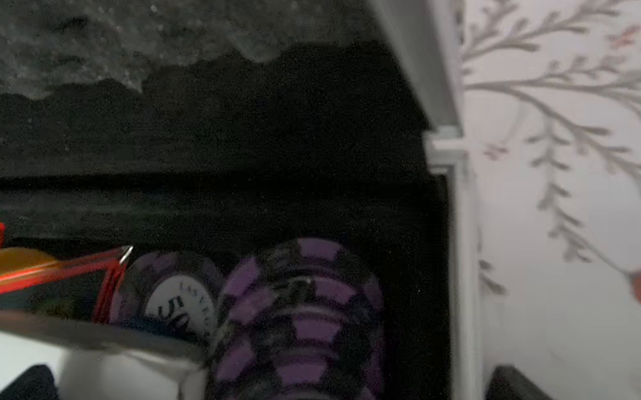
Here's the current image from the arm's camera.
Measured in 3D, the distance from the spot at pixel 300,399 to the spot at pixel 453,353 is 3.6 cm.
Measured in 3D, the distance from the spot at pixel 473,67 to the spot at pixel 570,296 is 5.7 cm.
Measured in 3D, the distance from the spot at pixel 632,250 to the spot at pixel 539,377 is 3.3 cm.
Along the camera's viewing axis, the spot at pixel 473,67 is 12.1 cm out.
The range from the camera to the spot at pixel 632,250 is 10.6 cm.
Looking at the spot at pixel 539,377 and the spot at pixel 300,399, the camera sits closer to the spot at pixel 300,399.
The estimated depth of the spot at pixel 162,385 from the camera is 9.1 cm.
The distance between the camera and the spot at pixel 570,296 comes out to 10.9 cm.
